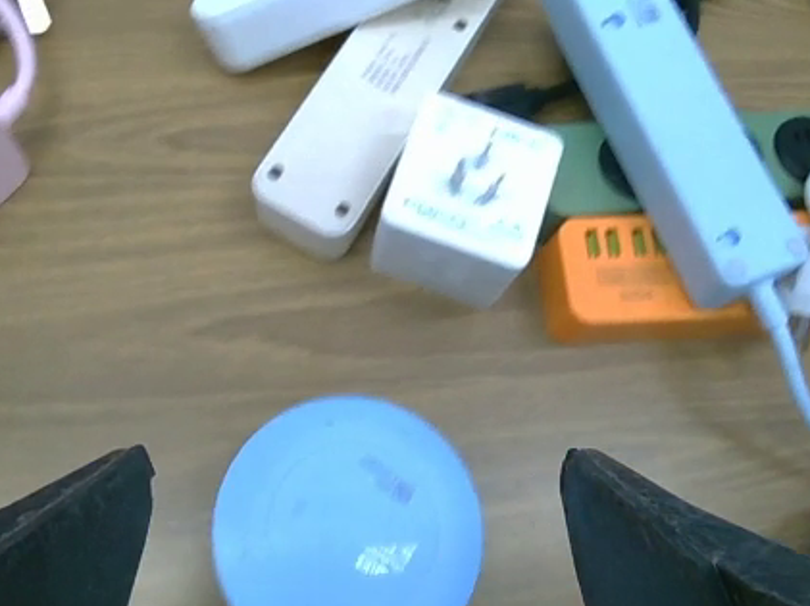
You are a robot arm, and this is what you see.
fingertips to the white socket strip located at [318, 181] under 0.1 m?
nope
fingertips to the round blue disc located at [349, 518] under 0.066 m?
nope
